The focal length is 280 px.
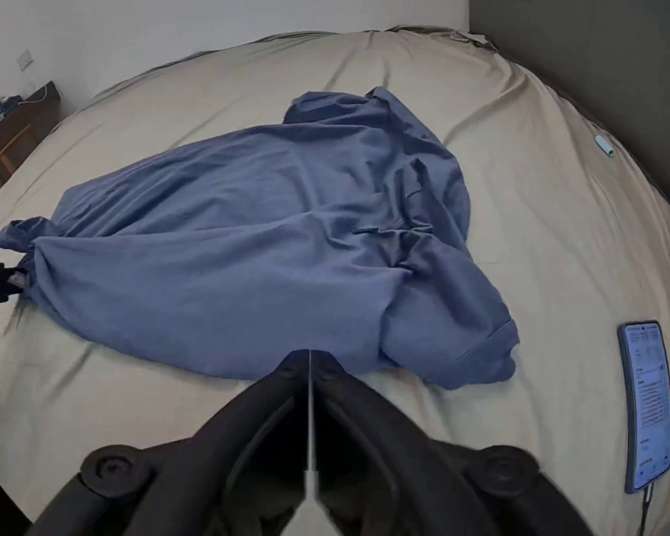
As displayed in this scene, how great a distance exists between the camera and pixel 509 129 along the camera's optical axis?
0.356 meters

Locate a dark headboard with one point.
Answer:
[605, 36]

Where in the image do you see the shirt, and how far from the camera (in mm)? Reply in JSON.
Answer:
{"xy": [245, 242], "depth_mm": 227}

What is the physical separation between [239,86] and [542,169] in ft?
2.100

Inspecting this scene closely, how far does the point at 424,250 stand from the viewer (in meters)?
0.213

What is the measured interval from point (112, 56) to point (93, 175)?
1147 mm

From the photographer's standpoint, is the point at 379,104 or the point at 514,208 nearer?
the point at 514,208

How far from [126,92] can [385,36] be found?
106.5cm

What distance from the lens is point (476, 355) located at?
169mm

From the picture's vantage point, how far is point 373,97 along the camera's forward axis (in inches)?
13.91

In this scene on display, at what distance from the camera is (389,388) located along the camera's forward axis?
18.9 centimetres

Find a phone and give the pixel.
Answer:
(650, 406)

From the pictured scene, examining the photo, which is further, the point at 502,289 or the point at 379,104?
the point at 379,104

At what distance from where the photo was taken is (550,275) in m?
0.221

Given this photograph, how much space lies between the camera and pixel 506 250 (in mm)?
241

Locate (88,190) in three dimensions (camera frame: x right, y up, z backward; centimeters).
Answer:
(-43.3, 12.6, -35.2)

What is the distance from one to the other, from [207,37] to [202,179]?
110.8 cm

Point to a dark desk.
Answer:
[11, 134]

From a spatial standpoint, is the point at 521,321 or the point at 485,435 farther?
the point at 521,321

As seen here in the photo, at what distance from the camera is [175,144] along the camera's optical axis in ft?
1.332

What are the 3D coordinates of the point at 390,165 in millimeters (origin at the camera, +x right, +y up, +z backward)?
(65, 115, -303)
